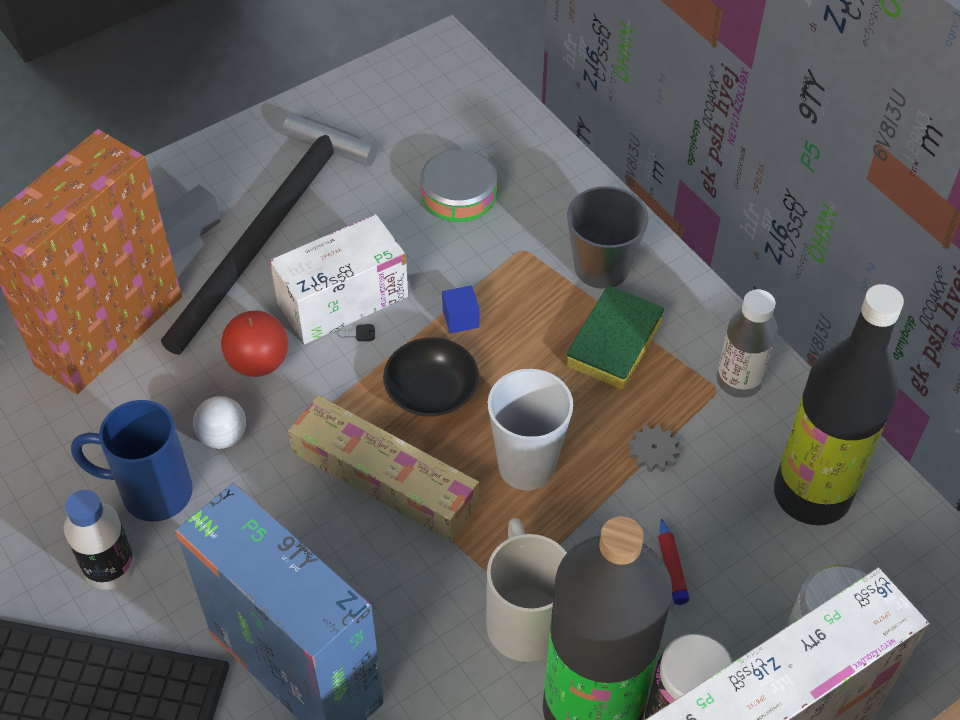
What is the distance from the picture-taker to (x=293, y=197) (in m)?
1.599

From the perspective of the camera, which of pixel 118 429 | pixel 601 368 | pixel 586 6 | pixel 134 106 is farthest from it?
pixel 134 106

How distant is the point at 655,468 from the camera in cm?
141.7

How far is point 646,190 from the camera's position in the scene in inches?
76.01

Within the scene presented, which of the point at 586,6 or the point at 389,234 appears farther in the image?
the point at 586,6

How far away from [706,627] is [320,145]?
2.292 feet

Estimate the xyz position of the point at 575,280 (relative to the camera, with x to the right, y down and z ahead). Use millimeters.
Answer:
(103, -86, 1556)

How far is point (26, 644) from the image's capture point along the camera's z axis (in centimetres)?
129.0

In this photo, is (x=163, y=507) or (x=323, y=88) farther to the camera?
(x=323, y=88)

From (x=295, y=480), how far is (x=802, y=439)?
484 mm

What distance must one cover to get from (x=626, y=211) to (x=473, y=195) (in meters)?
0.170

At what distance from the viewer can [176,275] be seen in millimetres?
1557

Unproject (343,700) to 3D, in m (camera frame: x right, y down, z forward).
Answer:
(-0.113, 0.281, 1.193)

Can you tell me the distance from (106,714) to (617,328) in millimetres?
622

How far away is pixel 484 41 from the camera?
2.867m

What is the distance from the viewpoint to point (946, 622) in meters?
1.322

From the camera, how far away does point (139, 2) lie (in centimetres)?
288.2
